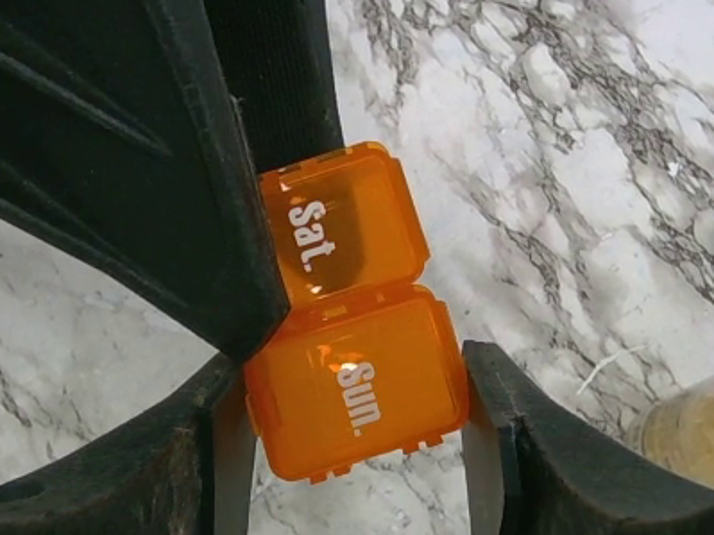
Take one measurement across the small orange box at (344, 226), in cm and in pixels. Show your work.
Physical span: about 2.6 cm
Edges: (326, 154), (361, 287)
Span in pixels = sqrt((361 - 326)^2 + (287 - 154)^2) = 138 px
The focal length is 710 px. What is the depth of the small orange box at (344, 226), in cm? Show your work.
Distance from the camera = focal length * physical span / span in pixels = 710 * 2.6 / 138 = 13.4 cm
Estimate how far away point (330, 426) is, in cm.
12.7
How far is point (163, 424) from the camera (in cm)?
9.6
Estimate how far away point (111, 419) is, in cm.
29.0
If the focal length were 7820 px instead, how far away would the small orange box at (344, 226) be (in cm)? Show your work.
Distance from the camera = focal length * physical span / span in pixels = 7820 * 2.6 / 138 = 147.3 cm
